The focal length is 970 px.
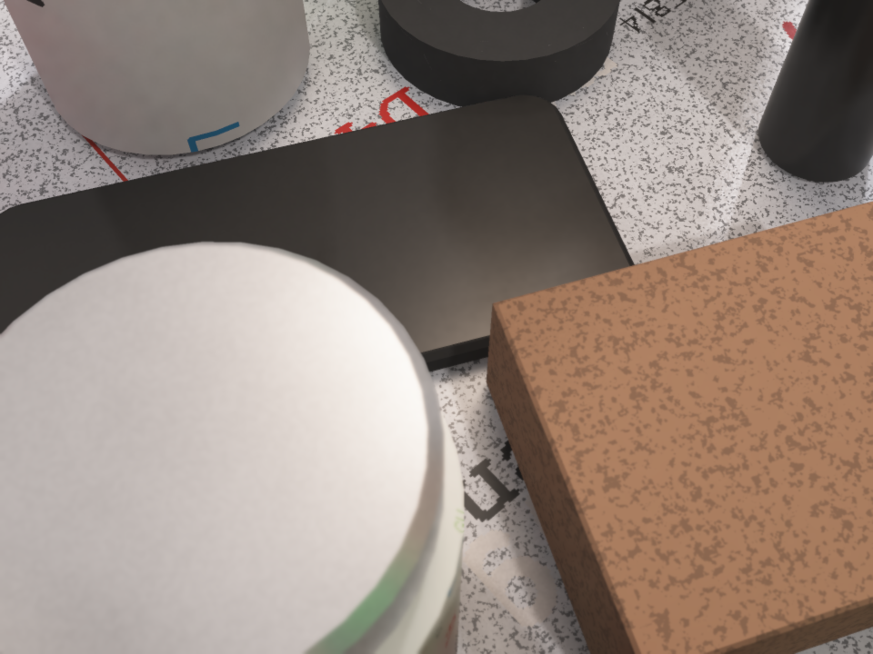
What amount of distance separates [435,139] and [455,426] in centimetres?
8.1

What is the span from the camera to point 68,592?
0.102 metres

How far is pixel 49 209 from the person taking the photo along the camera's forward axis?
9.76 inches

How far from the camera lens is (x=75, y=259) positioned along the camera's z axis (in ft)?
0.786

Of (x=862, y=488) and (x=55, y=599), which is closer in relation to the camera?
(x=55, y=599)

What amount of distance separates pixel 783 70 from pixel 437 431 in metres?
0.181

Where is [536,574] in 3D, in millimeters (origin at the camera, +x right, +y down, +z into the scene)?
(21, 53, 206)

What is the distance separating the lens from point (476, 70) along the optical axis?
0.263 metres

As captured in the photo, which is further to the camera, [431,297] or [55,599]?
[431,297]

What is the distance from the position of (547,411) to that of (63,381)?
0.319 ft

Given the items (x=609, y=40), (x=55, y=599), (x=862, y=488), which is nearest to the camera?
(x=55, y=599)

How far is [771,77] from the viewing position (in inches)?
11.09

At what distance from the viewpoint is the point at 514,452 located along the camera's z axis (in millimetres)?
219

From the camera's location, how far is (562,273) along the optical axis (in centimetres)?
23.6

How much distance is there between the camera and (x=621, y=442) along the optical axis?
183mm

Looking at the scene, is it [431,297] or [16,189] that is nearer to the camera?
[431,297]

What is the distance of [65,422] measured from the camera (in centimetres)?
11.2

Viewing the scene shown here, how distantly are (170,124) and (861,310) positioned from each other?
0.563 ft

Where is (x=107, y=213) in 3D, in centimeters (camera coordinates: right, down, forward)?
(-8.4, -2.9, 24.7)

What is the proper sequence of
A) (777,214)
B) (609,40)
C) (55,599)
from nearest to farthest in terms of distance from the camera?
(55,599) → (777,214) → (609,40)

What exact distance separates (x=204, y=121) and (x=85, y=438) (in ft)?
0.518

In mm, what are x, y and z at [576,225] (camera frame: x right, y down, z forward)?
(35, -26, 244)
